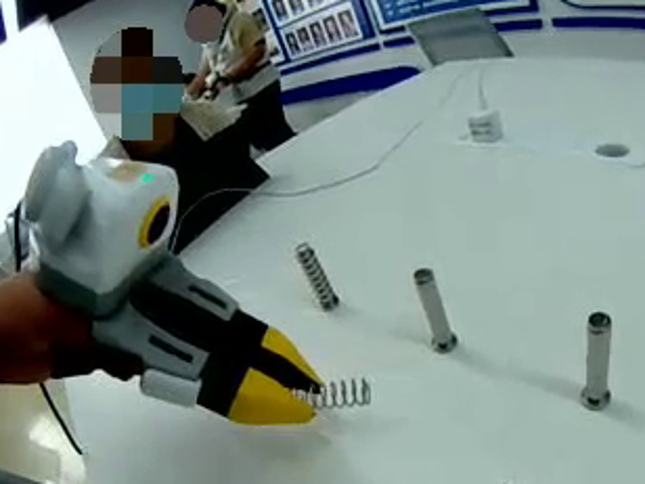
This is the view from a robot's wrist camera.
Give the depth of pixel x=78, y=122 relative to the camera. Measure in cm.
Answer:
Around 390.8 cm.
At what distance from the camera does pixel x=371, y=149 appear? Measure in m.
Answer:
0.675 m.
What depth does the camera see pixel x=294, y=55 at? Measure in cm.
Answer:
Approximately 367.0 cm.
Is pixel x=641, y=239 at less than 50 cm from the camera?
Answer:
yes
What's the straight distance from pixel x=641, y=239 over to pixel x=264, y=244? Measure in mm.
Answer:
Somewhere around 399 mm.
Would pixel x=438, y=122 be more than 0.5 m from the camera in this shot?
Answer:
yes
